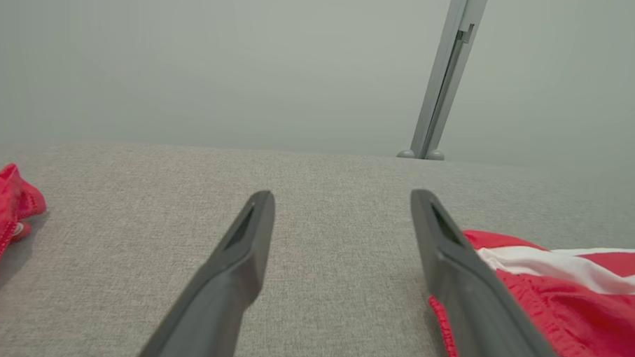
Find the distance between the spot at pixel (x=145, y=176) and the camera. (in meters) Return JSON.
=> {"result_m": 0.32}
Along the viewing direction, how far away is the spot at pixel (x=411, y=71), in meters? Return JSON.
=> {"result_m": 0.64}
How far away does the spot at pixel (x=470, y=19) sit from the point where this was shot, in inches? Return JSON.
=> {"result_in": 24}
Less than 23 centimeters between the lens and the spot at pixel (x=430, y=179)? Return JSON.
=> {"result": false}
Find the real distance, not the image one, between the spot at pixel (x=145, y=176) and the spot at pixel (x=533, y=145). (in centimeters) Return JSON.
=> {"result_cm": 78}
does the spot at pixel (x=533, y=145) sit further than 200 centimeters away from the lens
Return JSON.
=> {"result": false}
